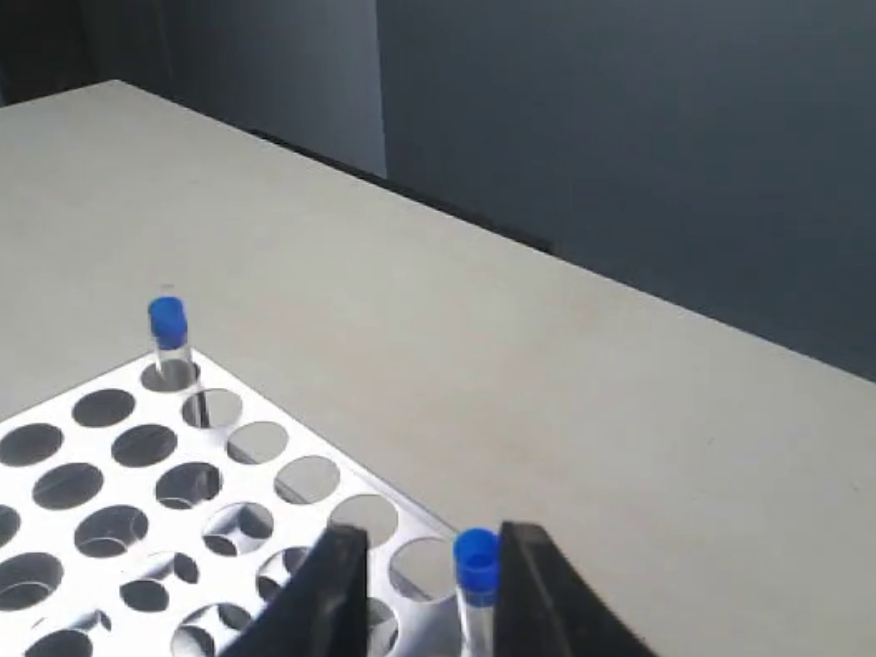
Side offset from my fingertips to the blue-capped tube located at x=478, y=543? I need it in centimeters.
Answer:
Right 1.0 cm
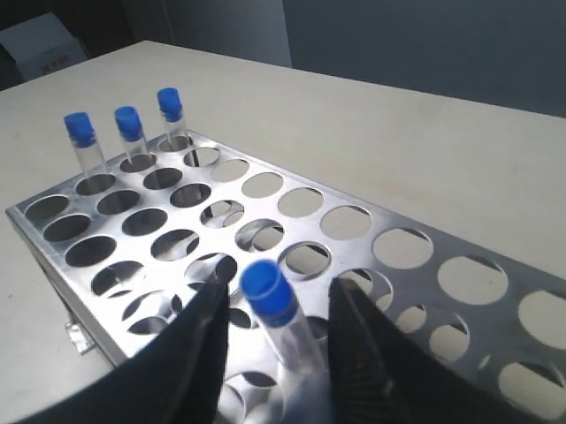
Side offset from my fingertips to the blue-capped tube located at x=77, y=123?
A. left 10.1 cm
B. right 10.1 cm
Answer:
A. left 10.1 cm
